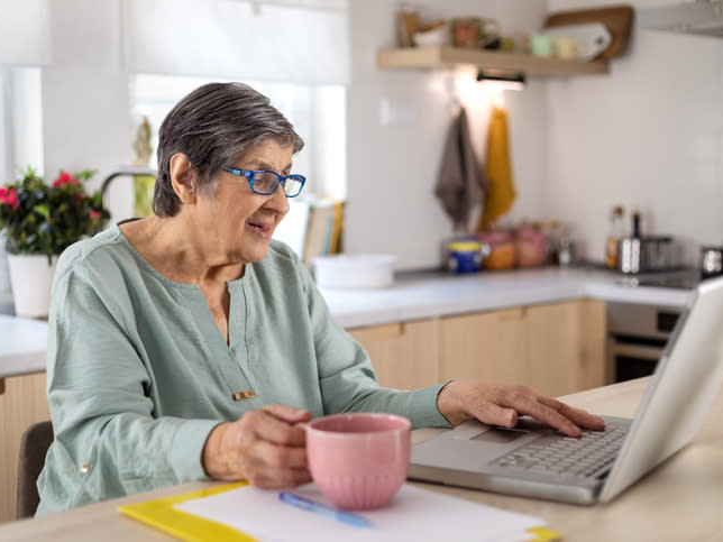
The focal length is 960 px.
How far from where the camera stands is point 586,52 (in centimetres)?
387

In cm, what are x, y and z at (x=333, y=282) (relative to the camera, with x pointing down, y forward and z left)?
(4, 321, 9)

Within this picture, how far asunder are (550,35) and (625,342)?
1.45 meters

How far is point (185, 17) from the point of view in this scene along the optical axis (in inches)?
115

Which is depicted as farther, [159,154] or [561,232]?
[561,232]

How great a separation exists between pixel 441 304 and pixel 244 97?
1626 mm

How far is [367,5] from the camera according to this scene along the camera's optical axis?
11.4ft

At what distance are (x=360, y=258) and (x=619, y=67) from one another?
1443 mm

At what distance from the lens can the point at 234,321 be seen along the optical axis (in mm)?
1475

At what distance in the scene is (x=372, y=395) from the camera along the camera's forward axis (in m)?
1.50

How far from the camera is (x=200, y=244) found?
1.47 meters

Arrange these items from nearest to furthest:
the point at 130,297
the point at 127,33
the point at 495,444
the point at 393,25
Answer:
the point at 495,444 < the point at 130,297 < the point at 127,33 < the point at 393,25

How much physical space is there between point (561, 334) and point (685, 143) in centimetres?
100

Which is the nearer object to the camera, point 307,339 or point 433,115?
point 307,339

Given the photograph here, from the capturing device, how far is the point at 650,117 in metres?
3.83

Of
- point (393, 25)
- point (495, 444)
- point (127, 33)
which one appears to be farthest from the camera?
point (393, 25)

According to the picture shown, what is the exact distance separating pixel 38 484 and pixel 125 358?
25 cm

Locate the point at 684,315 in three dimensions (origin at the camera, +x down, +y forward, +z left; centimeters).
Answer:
(4, 84, -28)

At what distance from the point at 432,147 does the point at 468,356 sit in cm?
106

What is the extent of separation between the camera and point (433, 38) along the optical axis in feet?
11.4

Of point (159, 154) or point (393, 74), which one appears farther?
point (393, 74)

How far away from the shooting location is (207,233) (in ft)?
4.81

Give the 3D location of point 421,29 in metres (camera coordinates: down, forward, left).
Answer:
(-0.90, 3.59, -0.22)
